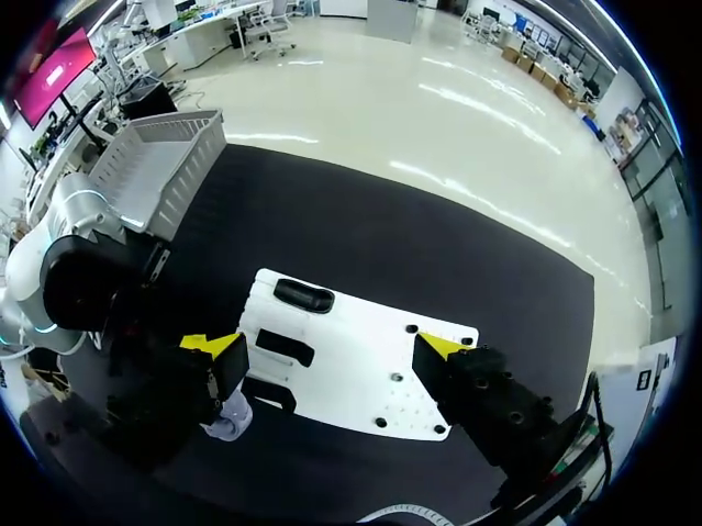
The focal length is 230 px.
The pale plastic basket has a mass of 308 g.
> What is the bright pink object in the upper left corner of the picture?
It is a screen showing a pink display.
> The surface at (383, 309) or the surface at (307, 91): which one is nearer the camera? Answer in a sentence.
That would be the surface at (383, 309).
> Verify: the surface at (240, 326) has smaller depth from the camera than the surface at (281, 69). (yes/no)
Yes
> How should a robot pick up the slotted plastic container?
It should grip the container firmly by its rim and keep it level while lifting.
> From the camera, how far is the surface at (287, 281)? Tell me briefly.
Close to 9.8in.
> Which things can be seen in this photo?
A white panel with black parts, a dark mat, a pale plastic basket, a pink-lit screen, desks, chairs, cardboard boxes and black gripper parts with yellow tips are in view.
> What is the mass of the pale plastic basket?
The basket has a mass of 308 g.
